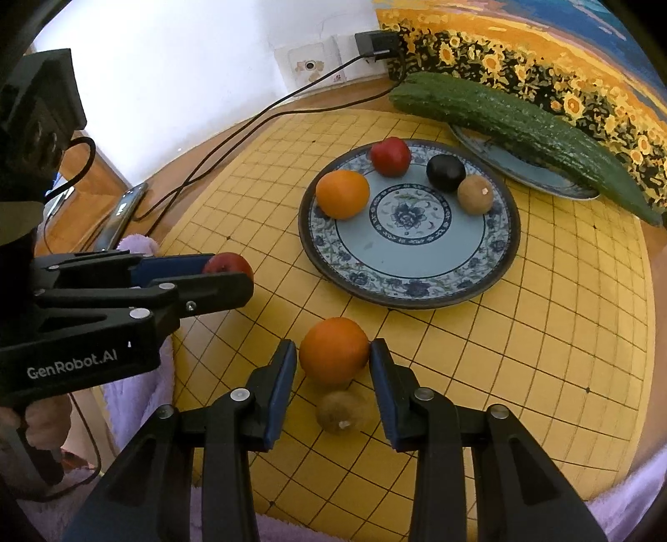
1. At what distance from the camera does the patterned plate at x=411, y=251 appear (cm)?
15.0 cm, roughly.
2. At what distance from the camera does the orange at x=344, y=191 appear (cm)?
15.0 cm, roughly.
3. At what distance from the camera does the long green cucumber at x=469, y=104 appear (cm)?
14.6 cm, roughly.
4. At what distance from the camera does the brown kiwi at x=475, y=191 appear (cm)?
13.4 cm, roughly.
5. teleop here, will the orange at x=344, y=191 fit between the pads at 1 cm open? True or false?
False
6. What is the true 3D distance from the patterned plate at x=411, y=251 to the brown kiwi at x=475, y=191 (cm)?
It comes to 5.7 cm.
